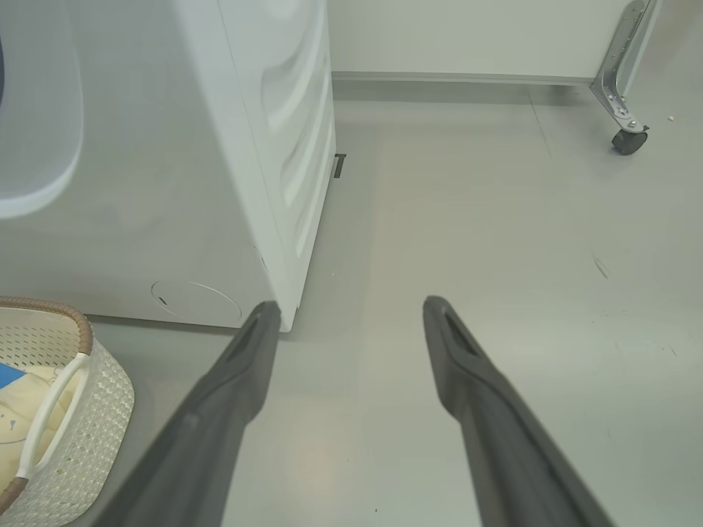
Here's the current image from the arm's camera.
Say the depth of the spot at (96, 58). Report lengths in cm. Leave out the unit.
21.0
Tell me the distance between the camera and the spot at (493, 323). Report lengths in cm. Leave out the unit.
49.5
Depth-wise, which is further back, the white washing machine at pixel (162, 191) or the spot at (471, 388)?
white washing machine at pixel (162, 191)
